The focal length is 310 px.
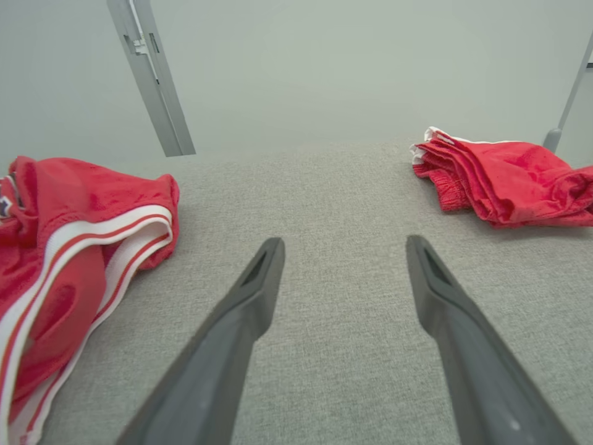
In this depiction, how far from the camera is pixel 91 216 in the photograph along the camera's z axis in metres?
0.22

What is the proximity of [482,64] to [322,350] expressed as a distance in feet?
2.50

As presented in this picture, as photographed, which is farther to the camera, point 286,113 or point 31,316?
point 286,113

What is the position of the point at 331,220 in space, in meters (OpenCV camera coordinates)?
(0.032, -0.001, 0.280)

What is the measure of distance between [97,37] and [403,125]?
67.8cm

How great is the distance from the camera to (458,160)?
25.8cm

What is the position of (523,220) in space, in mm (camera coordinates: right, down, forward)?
(181, -1, 222)

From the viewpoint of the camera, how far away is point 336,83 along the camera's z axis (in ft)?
2.20

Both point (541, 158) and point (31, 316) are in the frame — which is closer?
point (31, 316)

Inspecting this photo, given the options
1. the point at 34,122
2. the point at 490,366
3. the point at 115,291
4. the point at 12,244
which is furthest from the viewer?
the point at 34,122

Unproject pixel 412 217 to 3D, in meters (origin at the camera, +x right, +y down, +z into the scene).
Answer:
(0.108, -0.004, 0.272)

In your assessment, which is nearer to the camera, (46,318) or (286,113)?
(46,318)

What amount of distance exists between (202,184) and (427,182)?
0.827 ft

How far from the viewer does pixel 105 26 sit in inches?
24.20

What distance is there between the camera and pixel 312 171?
36.4 centimetres

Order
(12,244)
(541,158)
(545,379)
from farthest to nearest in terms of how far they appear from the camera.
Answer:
(541,158)
(12,244)
(545,379)

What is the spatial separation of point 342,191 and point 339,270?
0.11m

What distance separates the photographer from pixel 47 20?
606 millimetres

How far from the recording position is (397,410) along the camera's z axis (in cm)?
15.7

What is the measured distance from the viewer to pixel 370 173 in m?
0.35

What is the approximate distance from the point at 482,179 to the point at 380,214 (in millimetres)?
92

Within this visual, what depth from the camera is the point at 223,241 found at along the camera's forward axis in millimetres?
270

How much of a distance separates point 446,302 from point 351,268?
0.16 metres
